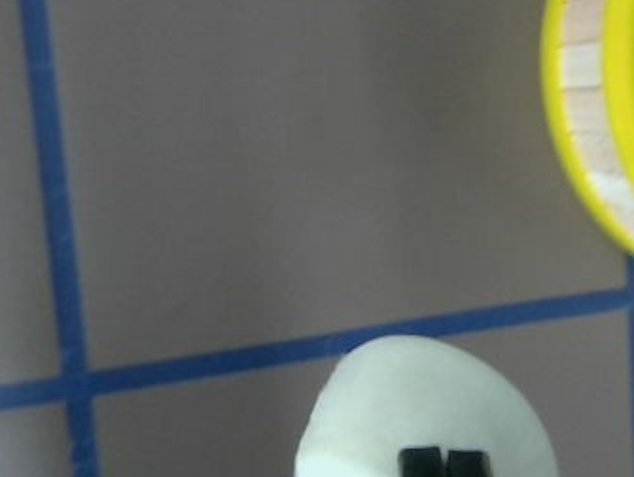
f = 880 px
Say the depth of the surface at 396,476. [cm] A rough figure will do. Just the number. 18
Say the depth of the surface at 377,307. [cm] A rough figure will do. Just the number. 37
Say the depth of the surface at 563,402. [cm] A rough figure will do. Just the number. 39
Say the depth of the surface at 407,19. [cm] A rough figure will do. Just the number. 35
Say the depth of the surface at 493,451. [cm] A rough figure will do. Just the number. 18
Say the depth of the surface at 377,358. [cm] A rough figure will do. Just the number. 21
